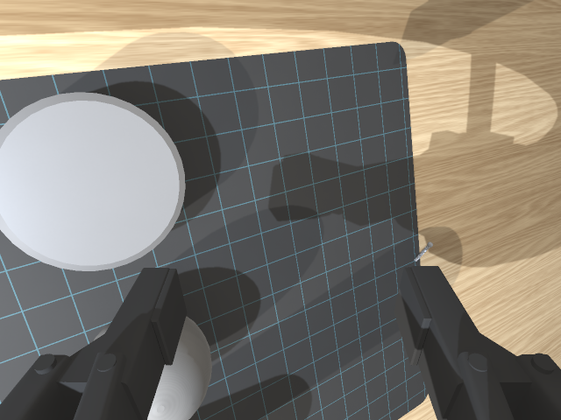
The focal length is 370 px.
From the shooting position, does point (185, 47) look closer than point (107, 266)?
No

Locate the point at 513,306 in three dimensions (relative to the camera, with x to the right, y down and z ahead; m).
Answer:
(0.271, 0.113, 0.426)

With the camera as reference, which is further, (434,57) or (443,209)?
(443,209)

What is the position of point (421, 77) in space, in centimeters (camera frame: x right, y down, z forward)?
(11.6, -11.0, 30.2)

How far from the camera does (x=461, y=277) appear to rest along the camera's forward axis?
37.1 cm

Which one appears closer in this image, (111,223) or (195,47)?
(111,223)

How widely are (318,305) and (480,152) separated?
0.719 feet

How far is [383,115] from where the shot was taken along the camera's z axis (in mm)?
289

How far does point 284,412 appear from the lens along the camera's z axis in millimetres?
291

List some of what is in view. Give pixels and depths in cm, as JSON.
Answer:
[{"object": "can", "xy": [88, 181], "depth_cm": 16.9}, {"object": "bolt", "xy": [423, 251], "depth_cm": 33.2}]

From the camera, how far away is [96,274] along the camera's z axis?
0.688ft

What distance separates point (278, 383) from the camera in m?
0.283

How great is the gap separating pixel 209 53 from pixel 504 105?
297 millimetres

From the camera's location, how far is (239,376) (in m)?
0.266

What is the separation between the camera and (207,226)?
0.774 feet

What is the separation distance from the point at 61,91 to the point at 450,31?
11.68 inches

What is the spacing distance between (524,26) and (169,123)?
355 millimetres

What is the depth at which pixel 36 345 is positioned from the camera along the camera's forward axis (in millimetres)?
201
